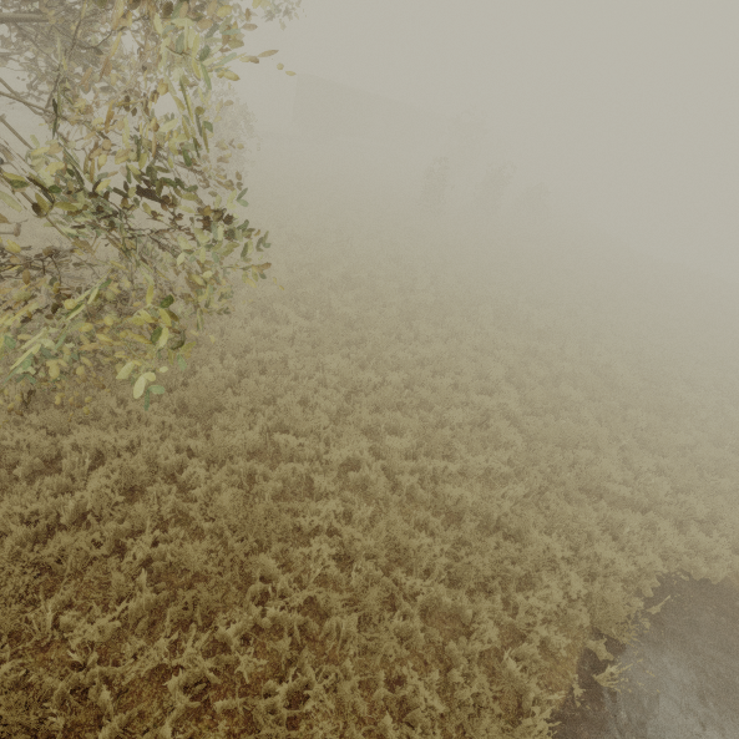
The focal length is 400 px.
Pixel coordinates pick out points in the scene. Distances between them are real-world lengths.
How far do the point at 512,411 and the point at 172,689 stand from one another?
849 cm

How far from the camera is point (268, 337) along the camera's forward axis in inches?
404

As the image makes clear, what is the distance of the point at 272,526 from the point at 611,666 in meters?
5.36

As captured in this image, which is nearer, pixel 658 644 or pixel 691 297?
pixel 658 644

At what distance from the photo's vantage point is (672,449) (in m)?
10.1

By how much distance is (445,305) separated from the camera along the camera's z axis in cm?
1418

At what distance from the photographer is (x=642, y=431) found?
1083cm

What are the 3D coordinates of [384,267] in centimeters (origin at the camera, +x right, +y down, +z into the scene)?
(59, -413, 1612)

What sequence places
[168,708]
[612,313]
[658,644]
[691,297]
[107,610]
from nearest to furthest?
[168,708]
[107,610]
[658,644]
[612,313]
[691,297]

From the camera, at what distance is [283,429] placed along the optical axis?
7.92 m

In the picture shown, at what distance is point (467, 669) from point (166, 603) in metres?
3.93

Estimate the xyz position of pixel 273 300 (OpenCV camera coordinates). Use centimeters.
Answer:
(-281, -200, 1156)

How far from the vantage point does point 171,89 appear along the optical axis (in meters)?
2.31

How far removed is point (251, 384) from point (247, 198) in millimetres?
14183

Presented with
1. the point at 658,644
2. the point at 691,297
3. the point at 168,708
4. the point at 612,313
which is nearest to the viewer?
the point at 168,708

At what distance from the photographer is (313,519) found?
19.7ft

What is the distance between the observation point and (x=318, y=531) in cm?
634

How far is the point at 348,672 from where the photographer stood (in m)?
4.84

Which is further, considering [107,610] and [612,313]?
[612,313]

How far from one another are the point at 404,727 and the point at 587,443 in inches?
278

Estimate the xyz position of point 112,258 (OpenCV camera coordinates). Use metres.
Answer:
(-3.73, -1.61, 5.71)

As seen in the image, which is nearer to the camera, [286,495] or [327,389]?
[286,495]
